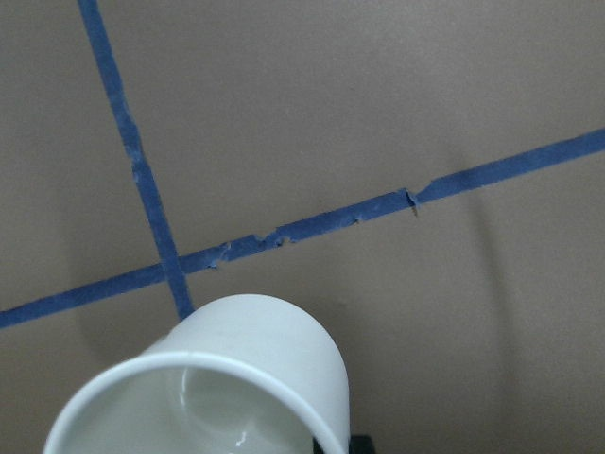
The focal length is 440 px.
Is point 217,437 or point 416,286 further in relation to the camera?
point 416,286

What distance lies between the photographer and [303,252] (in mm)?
218

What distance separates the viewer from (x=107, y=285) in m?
0.230

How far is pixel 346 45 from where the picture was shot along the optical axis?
0.689 ft

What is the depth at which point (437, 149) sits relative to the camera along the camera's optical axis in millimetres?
208

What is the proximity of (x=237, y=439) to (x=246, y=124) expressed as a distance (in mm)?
145

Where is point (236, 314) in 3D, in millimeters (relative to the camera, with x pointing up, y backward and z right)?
(-33, -161, -25)

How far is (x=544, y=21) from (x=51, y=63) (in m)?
0.243

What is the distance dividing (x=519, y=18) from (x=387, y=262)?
12.8 centimetres

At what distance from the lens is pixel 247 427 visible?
18.8 centimetres

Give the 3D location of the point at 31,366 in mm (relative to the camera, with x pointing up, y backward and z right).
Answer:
(-77, -237, -148)

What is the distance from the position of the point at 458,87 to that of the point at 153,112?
150 millimetres

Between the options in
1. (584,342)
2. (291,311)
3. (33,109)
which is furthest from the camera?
(33,109)

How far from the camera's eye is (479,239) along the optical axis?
208 mm

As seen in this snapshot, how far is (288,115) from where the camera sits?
21.5 centimetres

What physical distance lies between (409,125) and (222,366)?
143 mm

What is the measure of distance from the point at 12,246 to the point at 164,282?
0.285 ft

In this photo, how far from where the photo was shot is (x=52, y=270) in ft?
0.763

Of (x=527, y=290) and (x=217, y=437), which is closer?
(x=217, y=437)

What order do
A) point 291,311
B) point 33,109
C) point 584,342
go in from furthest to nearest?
point 33,109, point 584,342, point 291,311

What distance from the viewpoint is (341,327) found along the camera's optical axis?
0.217 m

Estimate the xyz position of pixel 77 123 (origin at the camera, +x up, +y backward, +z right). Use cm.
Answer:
(5.3, -22.7, -11.7)
